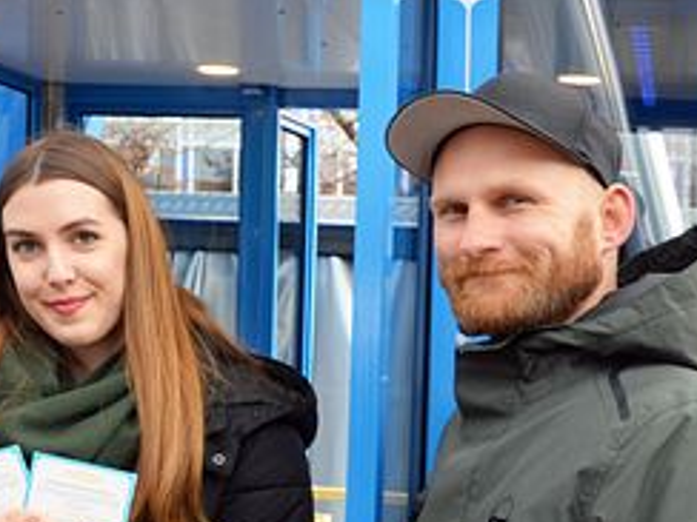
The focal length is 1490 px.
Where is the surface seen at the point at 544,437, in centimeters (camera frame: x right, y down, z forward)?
(26, 24, 208)

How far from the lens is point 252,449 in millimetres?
2350

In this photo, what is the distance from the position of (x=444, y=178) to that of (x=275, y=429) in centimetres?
49

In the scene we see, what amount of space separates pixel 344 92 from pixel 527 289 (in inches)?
175

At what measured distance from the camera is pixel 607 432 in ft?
6.56

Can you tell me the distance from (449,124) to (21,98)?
4.07 meters

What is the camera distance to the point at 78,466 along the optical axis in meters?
2.20

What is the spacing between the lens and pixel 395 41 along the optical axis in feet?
8.50

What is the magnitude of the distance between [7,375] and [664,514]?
1.09 metres

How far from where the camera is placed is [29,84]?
6024 mm

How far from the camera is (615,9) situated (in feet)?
13.7

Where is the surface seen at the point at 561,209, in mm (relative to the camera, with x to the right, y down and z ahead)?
(292, -72, 2199)

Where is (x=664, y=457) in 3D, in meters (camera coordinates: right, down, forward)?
(0.38, 0.24, 1.92)

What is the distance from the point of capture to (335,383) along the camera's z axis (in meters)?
10.4

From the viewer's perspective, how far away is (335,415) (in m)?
10.1

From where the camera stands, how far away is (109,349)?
2429 millimetres

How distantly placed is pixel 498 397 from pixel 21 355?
79 cm
